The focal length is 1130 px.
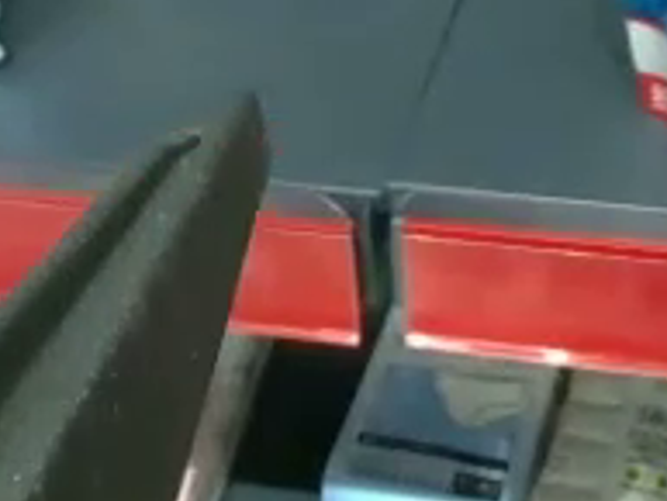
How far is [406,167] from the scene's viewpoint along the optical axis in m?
0.335

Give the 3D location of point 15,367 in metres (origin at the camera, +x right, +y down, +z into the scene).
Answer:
(-0.024, 0.009, 0.098)

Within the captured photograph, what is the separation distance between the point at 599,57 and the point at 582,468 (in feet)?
1.223

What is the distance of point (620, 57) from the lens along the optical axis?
348 mm

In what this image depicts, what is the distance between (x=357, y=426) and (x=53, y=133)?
0.375 metres

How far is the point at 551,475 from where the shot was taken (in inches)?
26.33

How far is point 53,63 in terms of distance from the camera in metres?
0.406

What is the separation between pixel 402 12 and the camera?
1.264 ft

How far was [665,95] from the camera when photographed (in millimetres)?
315

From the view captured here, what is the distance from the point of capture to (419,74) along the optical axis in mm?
363

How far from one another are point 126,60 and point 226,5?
38 mm

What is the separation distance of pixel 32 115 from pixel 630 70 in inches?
7.47

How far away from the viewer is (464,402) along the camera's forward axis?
710 millimetres

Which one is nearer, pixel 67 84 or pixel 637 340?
pixel 637 340

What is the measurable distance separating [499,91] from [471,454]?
38.2 cm

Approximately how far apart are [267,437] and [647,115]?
19.45 inches

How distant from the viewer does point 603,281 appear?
30.3 cm

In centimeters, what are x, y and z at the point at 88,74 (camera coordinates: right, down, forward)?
(-7.8, -5.9, 39.9)

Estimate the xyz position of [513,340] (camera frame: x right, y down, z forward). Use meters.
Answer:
(0.050, 0.025, 0.322)
